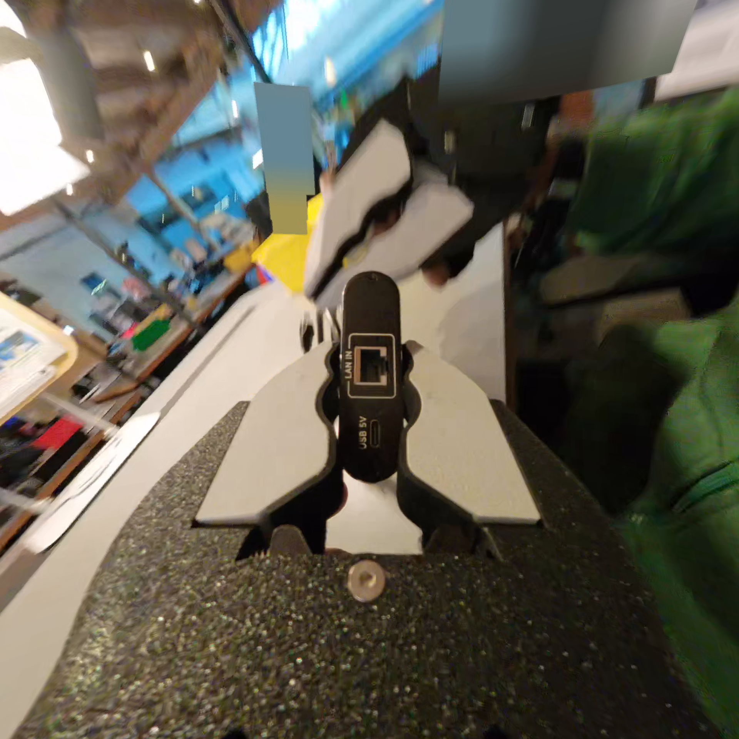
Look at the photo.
Query: Camera distance of the black switch at (371, 380) (m)?
Result: Looks like 0.1 m.
Query: Check the photo: how much farther is the spot at (388, 0) than the spot at (714, 300) (m)?
Result: I'd say 4.2 m.
Query: Depth reading at the spot at (25, 401) (m)?
Result: Around 0.5 m.
